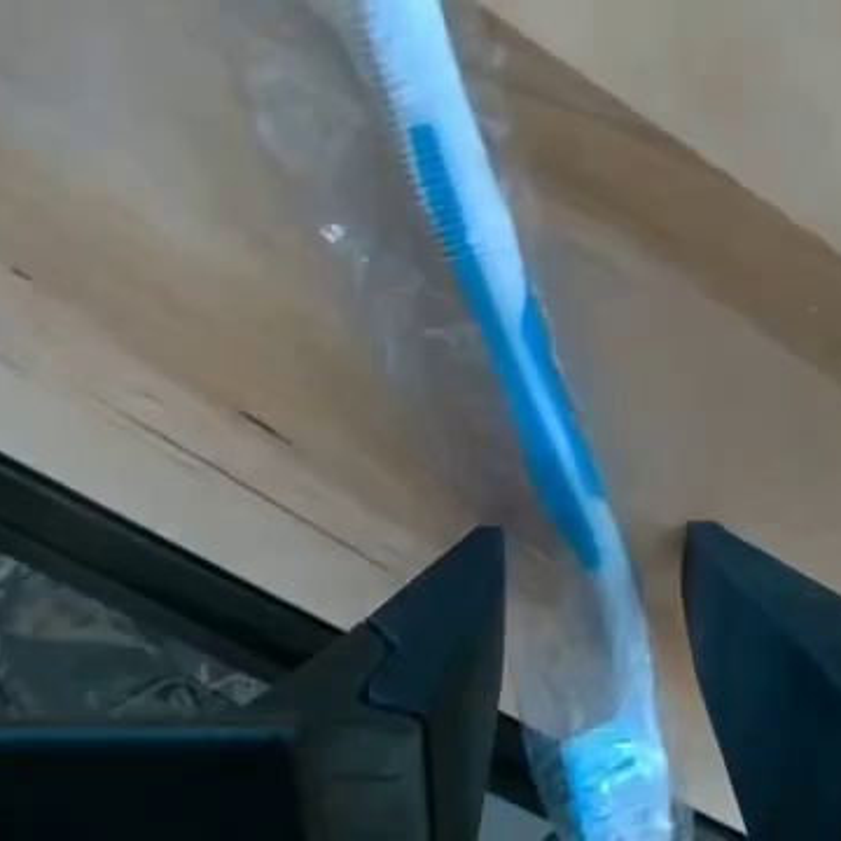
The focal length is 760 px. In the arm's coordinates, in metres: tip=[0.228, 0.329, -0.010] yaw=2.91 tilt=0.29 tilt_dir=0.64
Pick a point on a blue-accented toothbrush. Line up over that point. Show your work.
Blue-accented toothbrush: pixel (615, 755)
Where the gripper would land: (606, 547)
Offset right in the picture ≈ 0.005 m
Offset up in the picture ≈ -0.027 m
Picture right, in the arm's axes = (cos(yaw), sin(yaw)) = (cos(2.91), sin(2.91)) = (-0.973, 0.230)
Picture up, in the arm's axes = (-sin(yaw), cos(yaw)) = (-0.230, -0.973)
Move = offset right × picture right + offset up × picture up = 0.005 × (-0.973, 0.230) + (-0.027) × (-0.230, -0.973) = (0.001, 0.027) m
New position = tip + move = (0.228, 0.329) + (0.001, 0.027) = (0.229, 0.356) m
Distance to move = √(0.001² + 0.027²) = 0.027 m
Lined up to begin with (within 0.02 m)? 0.027 ≥ 0.02, so no
